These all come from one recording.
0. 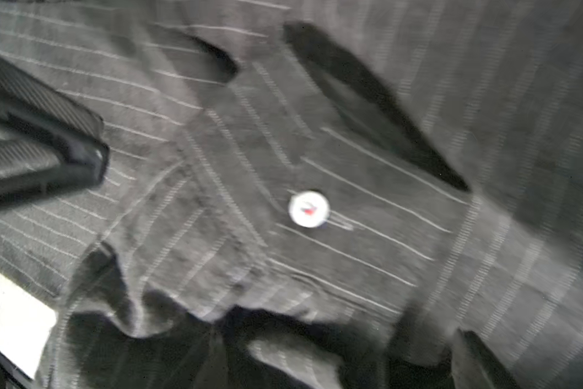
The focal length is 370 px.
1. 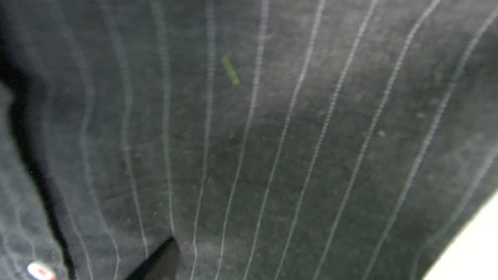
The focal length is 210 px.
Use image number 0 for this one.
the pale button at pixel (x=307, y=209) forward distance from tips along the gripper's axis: 0.05 m
